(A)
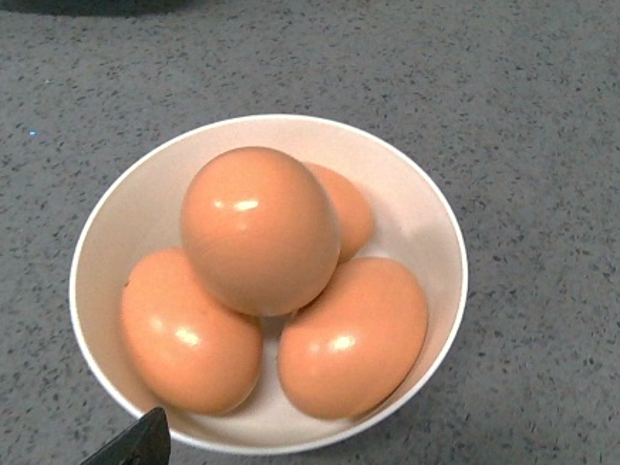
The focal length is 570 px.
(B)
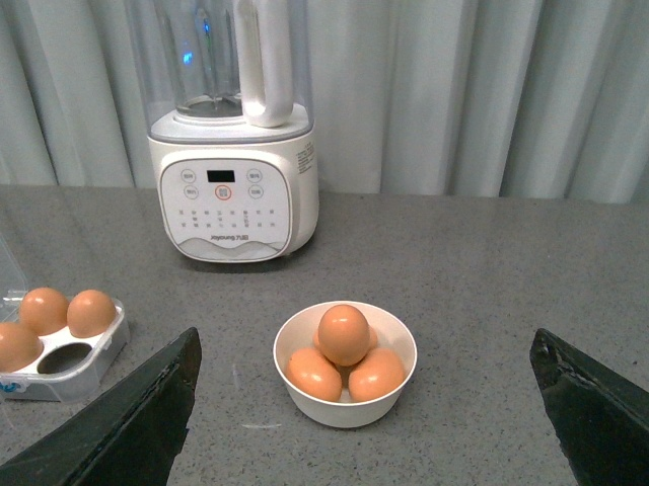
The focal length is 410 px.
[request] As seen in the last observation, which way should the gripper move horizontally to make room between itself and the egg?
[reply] Right
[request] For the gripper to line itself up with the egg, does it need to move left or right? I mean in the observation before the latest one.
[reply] Left
